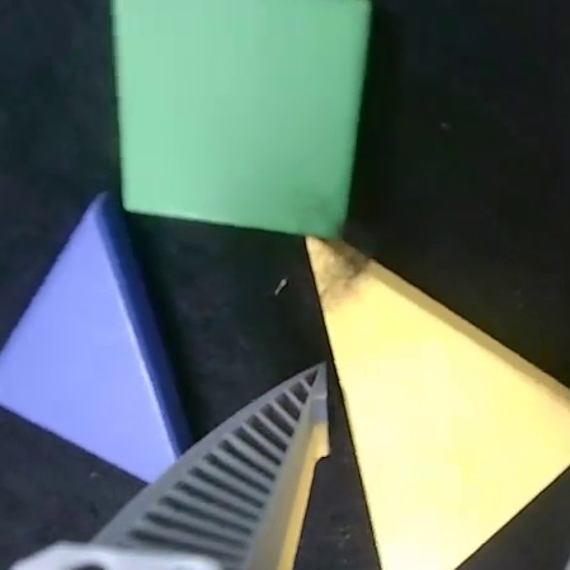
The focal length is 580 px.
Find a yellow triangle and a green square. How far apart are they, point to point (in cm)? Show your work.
Yellow triangle: at (462, 429), depth ~ 11.4 cm
Green square: at (240, 86), depth ~ 8.2 cm
Gap across the image ~ 6.7 cm
Depth gap = 11.4 - 8.2 = 3.2 cm
Straight-line distance = sqrt(gap across the image**2 + depth gap**2) = sqrt(6.7**2 + 3.2**2) = 7.4 cm
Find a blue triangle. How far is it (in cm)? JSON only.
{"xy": [81, 368], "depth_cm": 10.3}
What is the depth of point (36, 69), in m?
0.09
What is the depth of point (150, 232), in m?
0.10
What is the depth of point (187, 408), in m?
0.12
